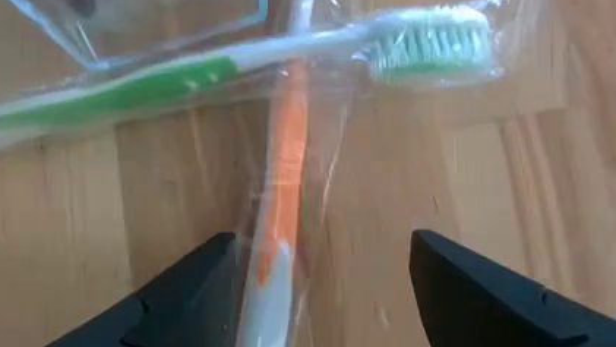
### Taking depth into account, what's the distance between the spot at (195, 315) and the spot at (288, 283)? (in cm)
5.2 cm.

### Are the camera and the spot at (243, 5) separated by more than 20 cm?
No.

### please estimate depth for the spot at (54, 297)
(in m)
0.119 m.

